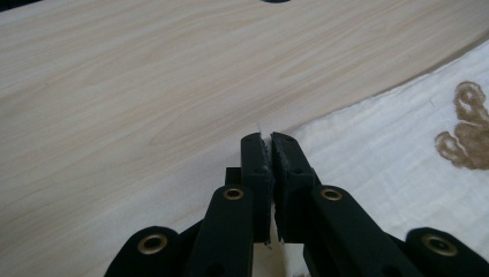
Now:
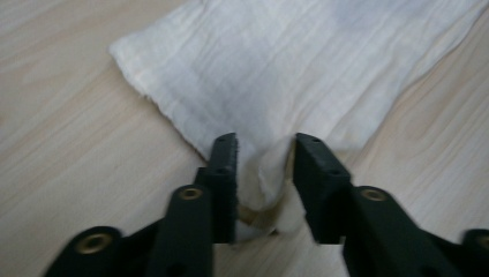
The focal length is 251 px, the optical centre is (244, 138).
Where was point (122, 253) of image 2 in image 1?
on the gripper
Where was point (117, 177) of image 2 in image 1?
out of view
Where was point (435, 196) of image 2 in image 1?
out of view
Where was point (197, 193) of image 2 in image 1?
on the gripper
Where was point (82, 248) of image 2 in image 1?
on the gripper
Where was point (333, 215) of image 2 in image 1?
on the gripper
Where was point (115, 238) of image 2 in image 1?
on the gripper
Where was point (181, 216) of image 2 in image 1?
on the gripper
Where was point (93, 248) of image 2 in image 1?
on the gripper
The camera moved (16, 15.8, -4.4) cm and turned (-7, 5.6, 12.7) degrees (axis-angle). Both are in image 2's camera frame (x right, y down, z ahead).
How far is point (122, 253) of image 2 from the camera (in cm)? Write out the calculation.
In image 1: it moves with the camera, so can't triangulate
Estimated depth ≈ 5.7 cm
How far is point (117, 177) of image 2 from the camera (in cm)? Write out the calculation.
In image 1: out of view, so can't triangulate
Estimated depth ≈ 12.7 cm
